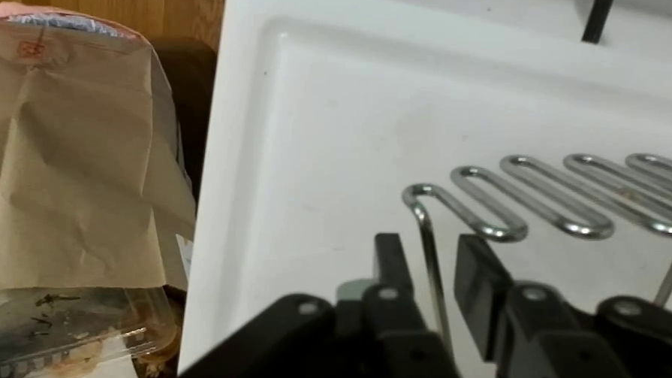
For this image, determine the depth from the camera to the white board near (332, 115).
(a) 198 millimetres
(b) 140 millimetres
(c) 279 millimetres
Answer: a
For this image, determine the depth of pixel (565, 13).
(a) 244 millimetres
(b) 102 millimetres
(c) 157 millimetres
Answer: a
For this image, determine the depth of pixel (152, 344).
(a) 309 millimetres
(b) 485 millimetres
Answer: b
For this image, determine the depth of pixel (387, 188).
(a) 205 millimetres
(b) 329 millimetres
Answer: a
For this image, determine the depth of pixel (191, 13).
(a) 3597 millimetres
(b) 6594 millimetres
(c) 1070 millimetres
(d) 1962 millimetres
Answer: c
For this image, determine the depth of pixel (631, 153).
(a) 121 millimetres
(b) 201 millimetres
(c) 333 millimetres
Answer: b
